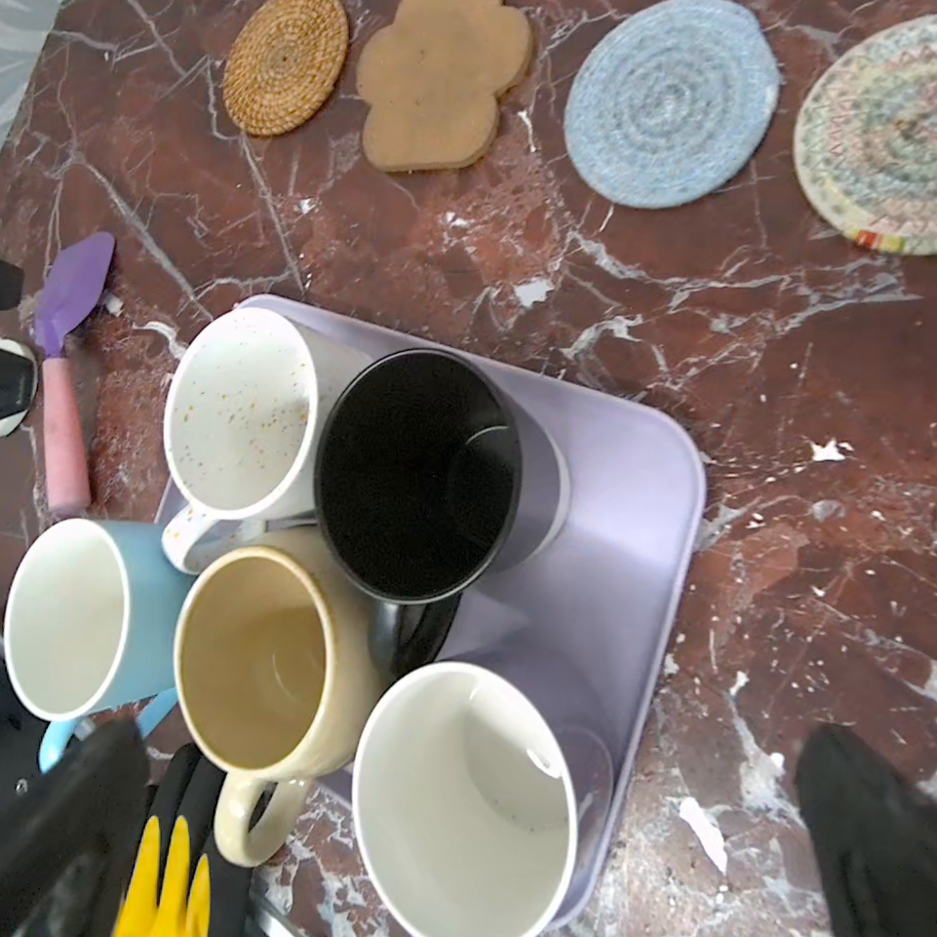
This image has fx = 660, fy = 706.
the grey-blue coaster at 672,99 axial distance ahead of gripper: 29.8 cm
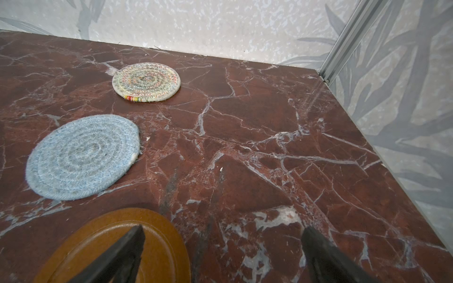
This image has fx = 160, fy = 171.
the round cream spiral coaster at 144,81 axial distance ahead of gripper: 22.2 cm
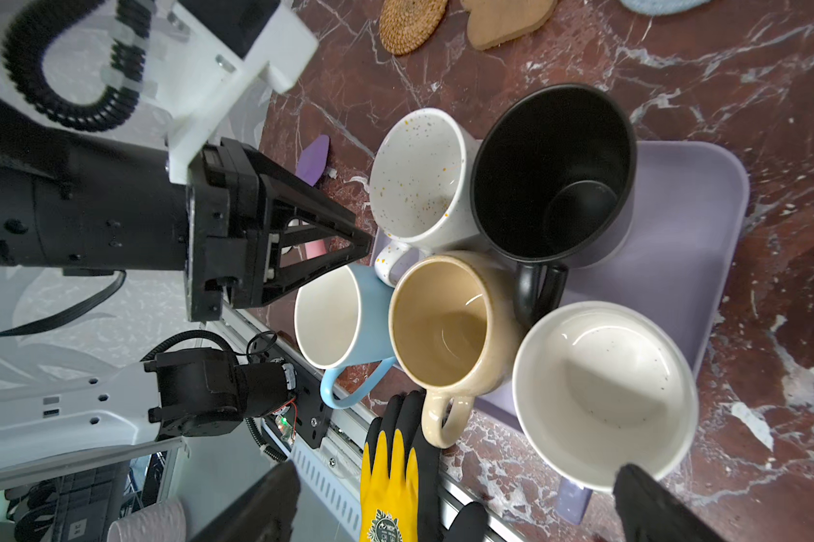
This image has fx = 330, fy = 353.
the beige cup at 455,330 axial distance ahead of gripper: 17.7 cm
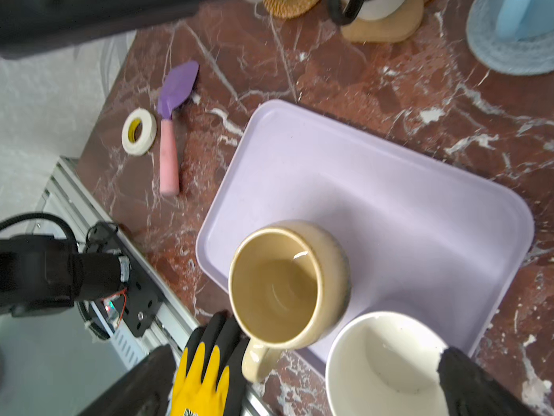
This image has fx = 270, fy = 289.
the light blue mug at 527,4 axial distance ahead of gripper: 13.4 cm
